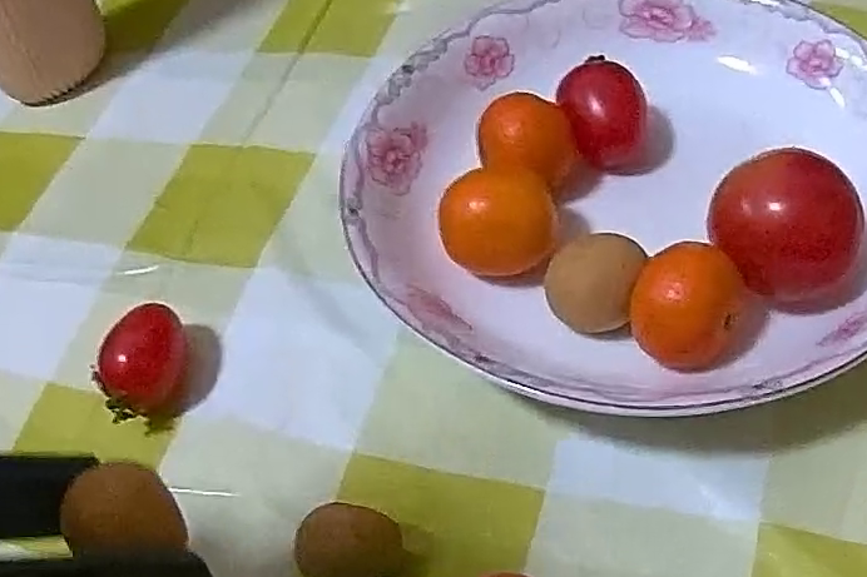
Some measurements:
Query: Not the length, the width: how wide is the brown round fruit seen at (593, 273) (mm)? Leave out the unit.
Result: 24
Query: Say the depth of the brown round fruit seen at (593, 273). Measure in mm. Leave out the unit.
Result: 247
